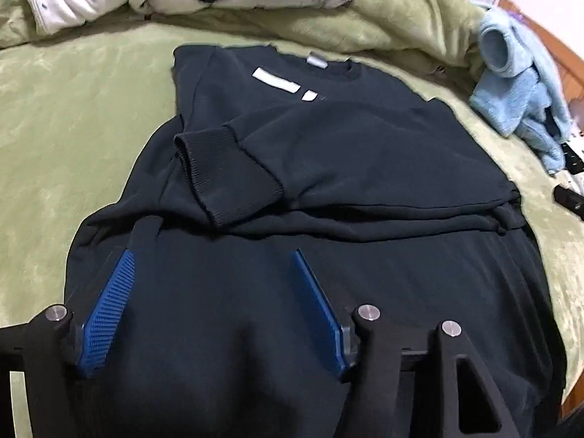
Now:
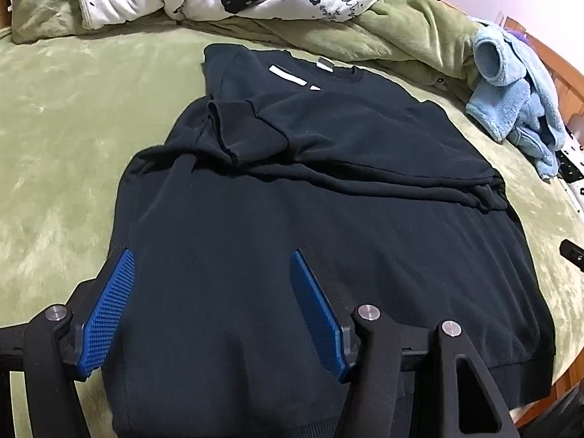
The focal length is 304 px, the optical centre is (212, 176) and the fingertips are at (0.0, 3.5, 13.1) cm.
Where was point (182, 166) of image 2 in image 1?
[144, 230]
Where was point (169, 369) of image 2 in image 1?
out of view
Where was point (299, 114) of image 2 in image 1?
[293, 139]
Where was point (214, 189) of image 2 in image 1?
[190, 255]
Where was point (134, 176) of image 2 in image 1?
[85, 249]
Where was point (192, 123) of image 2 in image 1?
[157, 163]
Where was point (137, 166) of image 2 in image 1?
[88, 237]
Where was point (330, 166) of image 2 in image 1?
[335, 210]
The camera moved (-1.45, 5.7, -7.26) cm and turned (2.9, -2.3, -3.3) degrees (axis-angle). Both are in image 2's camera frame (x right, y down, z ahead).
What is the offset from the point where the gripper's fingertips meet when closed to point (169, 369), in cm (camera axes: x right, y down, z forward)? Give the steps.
In image 1: out of view, so can't triangulate
Depth ≈ 15.0 cm
Right of the camera ≈ -2.5 cm
Down from the camera ≈ 11.3 cm
Offset = (right, down, depth) − fingertips = (-2.5, 11.3, 15.0) − (0.0, 3.5, 13.1) = (-2.5, 7.8, 1.9) cm
Would closing now pinch that exact spot? no
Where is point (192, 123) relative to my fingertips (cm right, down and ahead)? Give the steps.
In image 1: (157, 163)
Lens distortion: small
Without the rotation = (157, 163) rotated by (-2.9, 2.3, 3.3) degrees = (170, 176)
Parallax in y = 176 − 123 = 53 px
Pixels from centre = 176 − 176 = 0 px
Depth = (focal length × move down − pixels from centre × move ahead) / parallax = (304 × 5.7 − 0 × (-7.26)) / 53 = (1732.8 − 0) / 53 = 1732.8 / 53 = 32.7 cm
Right of the camera = (x − centre x) × depth / focal length = (192 − 212) × 32.7 / 304 = -2.2 cm
Down from the camera = (y − centre y) × depth / focal length = (123 − 176) × 32.7 / 304 = -5.7 cm
Offset = (right, down, depth) − fingertips = (-2.2, -5.7, 32.7) − (0.0, 3.5, 13.1) = (-2.2, -9.2, 19.6) cm
Would closing now pinch that exact spot? no
